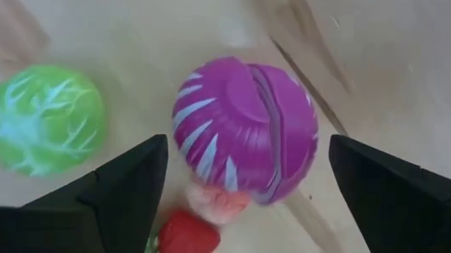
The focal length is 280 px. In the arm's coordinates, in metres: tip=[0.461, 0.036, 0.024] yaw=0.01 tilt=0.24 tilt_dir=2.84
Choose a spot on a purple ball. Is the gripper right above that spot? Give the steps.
Purple ball: pixel (245, 127)
Spot straight below the gripper: (257, 148)
Gap right in the picture ≈ -0.003 m
Gap up in the picture ≈ 0.015 m
Picture right, in the arm's axes = (cos(yaw), sin(yaw)) = (cos(0.01), sin(0.01)) = (1.000, 0.010)
Picture up, in the arm's axes = (-sin(yaw), cos(yaw)) = (-0.010, 1.000)
Move = gap right · picture right + gap up · picture up = -0.003 · (1.000, 0.010) + 0.015 · (-0.010, 1.000) = (-0.003, 0.015) m
Target = tip + move = (0.461, 0.036) + (-0.003, 0.015) = (0.458, 0.051) m
Length of the move = √((-0.003)² + 0.015²) = 0.015 m
Lined up (within 0.02 m)? 0.015 < 0.02, so yes
